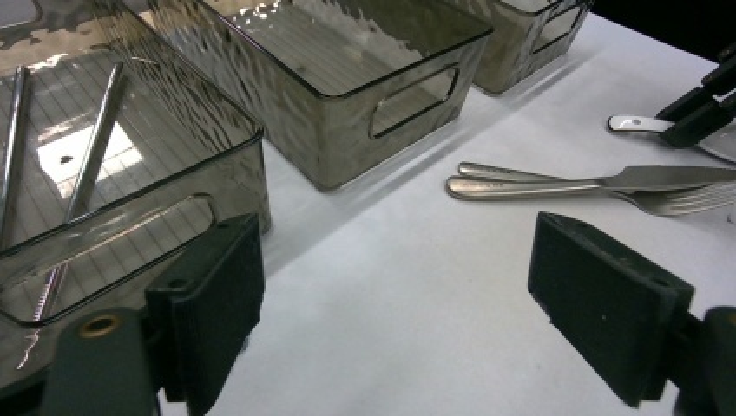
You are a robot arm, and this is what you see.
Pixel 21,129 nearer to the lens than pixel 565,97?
Yes
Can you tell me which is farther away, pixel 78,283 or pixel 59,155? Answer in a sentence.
Pixel 59,155 sits farther back.
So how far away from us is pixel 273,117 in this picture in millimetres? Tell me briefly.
Approximately 250 mm.
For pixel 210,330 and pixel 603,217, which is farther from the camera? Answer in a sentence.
That would be pixel 603,217.
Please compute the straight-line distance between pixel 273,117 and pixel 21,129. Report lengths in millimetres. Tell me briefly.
About 177 mm, straight-line.
